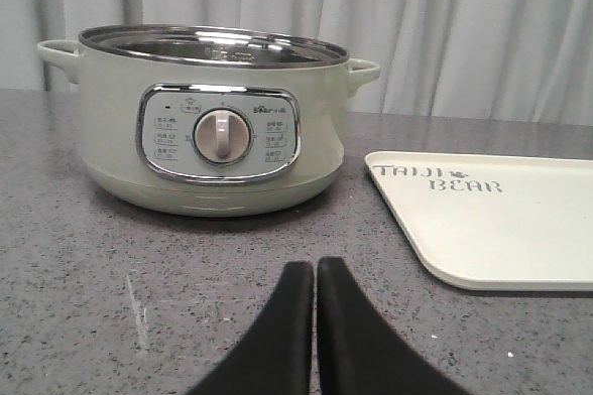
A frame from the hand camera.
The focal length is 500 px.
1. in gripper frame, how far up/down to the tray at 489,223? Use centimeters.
You'd move 13.7cm down.
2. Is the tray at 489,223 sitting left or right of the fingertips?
I'd say right.
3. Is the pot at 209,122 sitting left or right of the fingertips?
I'd say left.
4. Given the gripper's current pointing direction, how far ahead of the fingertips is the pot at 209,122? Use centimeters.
23.7cm in the pointing direction.
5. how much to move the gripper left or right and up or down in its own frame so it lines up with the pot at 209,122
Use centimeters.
Move the gripper 6.7cm left and 2.8cm down.
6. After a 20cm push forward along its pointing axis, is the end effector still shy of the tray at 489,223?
yep
